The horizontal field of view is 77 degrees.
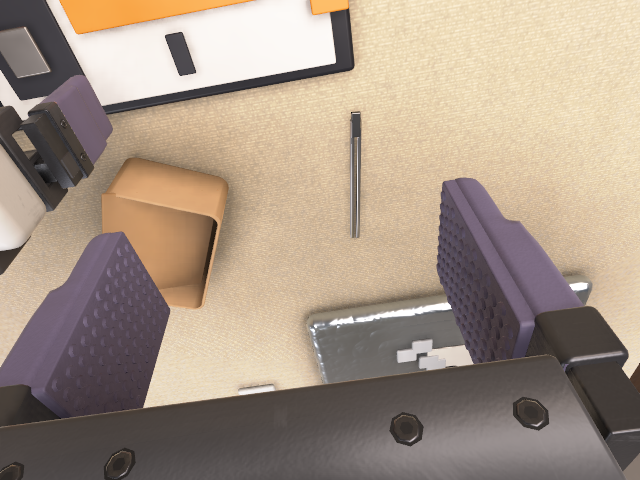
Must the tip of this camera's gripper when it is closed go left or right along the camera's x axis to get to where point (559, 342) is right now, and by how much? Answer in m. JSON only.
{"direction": "right", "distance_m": 0.051}

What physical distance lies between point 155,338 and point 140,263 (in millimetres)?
25

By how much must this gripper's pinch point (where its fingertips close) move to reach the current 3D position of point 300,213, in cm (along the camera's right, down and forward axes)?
(-1.0, -3.0, 26.7)

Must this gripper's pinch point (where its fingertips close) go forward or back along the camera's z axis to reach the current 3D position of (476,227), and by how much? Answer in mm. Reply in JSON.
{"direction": "back", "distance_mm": 32}

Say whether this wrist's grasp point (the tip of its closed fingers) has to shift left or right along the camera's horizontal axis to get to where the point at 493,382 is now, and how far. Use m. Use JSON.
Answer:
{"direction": "right", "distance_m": 0.036}

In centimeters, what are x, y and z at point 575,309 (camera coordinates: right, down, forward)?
(4.8, 1.3, 7.5)

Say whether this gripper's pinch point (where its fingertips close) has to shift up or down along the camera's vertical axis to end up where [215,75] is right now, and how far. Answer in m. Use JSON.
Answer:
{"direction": "up", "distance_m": 0.125}

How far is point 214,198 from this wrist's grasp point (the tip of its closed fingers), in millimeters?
223

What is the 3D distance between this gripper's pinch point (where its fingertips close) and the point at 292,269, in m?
0.318

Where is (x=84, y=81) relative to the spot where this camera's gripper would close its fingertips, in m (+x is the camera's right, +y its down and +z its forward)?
(-0.136, -0.102, 0.118)

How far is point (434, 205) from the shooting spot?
1.318 feet

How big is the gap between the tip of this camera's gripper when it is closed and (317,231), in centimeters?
28.4

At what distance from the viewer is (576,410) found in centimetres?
5.7

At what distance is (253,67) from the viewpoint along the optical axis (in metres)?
0.296

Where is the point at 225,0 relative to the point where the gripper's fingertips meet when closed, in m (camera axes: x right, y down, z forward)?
(-0.052, -0.160, 0.132)

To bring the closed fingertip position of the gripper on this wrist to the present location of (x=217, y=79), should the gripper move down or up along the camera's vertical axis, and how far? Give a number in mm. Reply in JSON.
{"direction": "up", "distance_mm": 123}

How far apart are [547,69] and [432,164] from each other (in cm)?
11.3

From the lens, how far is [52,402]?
8.5cm

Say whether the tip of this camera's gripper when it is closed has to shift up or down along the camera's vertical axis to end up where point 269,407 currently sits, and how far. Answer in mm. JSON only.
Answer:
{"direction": "down", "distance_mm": 23}

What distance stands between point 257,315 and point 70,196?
0.778 ft
